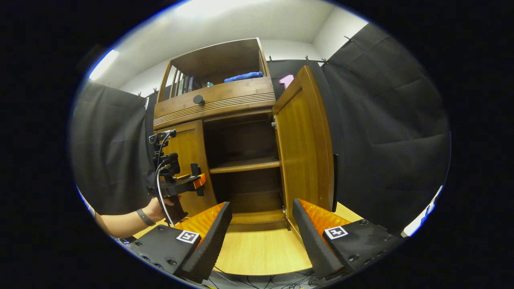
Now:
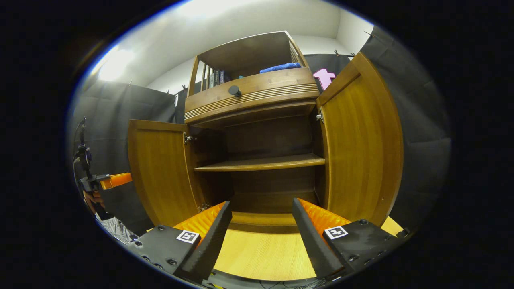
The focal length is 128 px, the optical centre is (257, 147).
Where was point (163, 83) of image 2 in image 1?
[136, 85]
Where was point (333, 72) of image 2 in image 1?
hidden
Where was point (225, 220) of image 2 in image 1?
on the gripper
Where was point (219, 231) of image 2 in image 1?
on the gripper
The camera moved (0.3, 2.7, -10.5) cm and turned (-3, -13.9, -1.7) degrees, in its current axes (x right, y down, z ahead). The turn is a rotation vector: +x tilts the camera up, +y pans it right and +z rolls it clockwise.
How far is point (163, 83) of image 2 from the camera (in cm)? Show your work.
Same point in image 1: (136, 85)
Lens distortion: too large to triangulate
Estimated depth ≈ 151.4 cm
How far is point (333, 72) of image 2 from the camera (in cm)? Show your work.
Same point in image 1: hidden, so can't triangulate
Estimated depth ≈ 94.0 cm
